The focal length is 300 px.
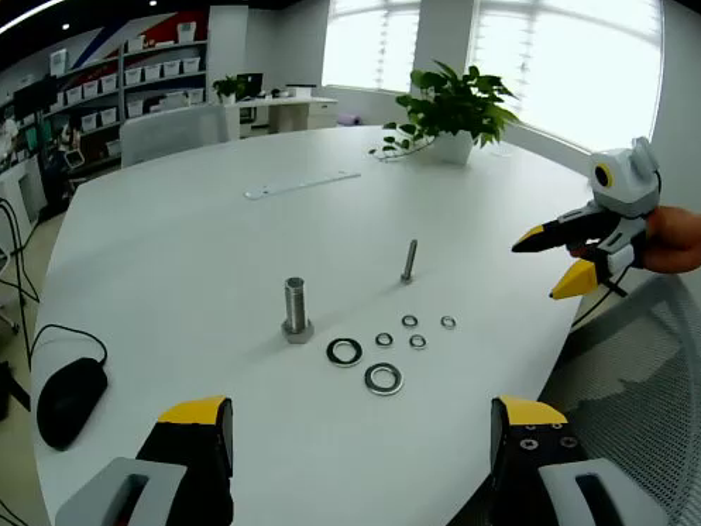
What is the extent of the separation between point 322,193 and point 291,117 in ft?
9.754

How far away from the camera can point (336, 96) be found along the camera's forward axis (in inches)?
144.09

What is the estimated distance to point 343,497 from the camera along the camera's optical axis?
0.171m

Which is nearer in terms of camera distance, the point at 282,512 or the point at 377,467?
the point at 282,512

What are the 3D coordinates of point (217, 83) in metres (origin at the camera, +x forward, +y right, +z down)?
(2.535, -1.411, -1.908)

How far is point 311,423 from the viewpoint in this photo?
22.2 centimetres

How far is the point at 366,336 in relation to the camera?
1.012ft

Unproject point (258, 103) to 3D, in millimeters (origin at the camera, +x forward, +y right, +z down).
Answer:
(2677, -951, -1652)

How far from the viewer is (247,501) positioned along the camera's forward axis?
0.519 feet

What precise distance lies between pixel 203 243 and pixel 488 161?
112.8 centimetres

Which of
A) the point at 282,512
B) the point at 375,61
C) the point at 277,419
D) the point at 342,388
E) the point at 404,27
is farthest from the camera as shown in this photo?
the point at 375,61

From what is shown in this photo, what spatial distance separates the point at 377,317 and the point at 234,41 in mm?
5103

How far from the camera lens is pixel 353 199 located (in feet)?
1.989

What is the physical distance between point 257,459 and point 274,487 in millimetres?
28

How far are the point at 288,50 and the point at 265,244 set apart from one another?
5.134 metres

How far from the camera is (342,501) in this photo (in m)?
0.168

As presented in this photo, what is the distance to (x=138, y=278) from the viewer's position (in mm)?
348

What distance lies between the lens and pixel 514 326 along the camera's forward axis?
0.333 m

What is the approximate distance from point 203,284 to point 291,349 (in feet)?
0.519

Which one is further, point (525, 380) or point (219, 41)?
point (219, 41)

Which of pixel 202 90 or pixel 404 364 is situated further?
pixel 202 90

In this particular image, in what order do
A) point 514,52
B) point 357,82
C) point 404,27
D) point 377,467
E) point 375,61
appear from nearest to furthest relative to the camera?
point 377,467
point 514,52
point 404,27
point 375,61
point 357,82

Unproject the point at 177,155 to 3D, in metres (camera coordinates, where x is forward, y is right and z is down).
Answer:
(0.893, -0.622, -0.387)
